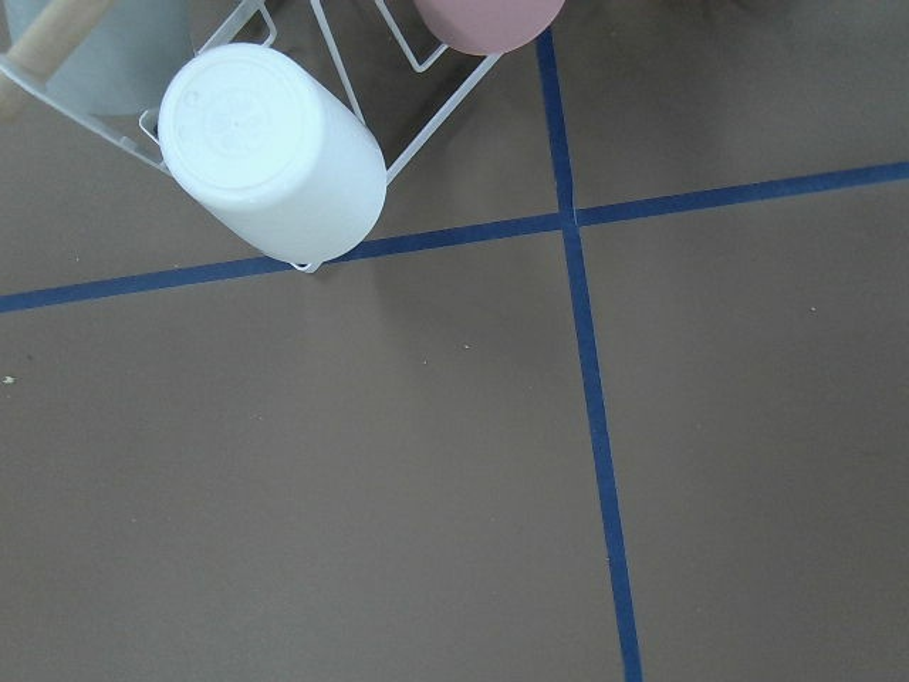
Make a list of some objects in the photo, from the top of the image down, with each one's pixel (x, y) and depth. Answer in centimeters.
1. light gray cup: [127, 64], 27.9 cm
2. white cup: [246, 131], 22.0 cm

